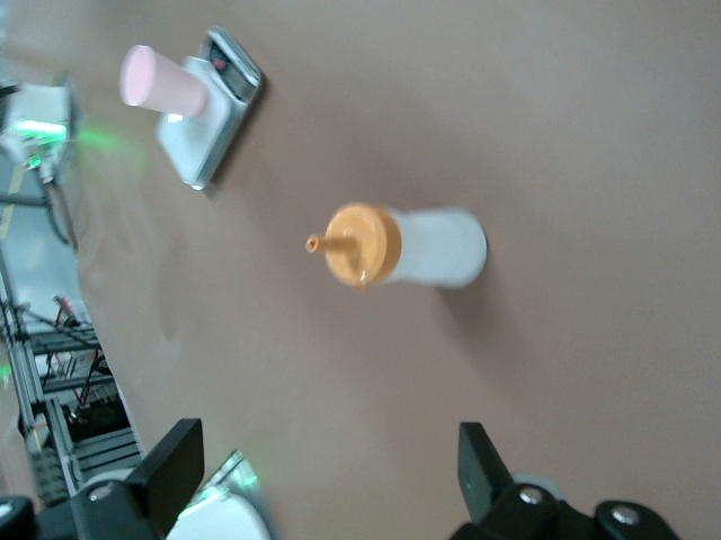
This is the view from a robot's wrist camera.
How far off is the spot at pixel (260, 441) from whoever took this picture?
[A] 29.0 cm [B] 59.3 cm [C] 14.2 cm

B

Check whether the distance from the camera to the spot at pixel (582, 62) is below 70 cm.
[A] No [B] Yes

B

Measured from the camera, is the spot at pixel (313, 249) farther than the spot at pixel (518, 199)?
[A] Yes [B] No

B

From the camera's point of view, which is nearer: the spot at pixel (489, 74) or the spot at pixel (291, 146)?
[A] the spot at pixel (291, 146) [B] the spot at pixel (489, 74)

B

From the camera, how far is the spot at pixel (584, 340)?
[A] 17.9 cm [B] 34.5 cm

B

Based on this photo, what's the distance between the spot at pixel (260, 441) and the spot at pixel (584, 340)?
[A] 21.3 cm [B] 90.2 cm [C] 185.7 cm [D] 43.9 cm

D

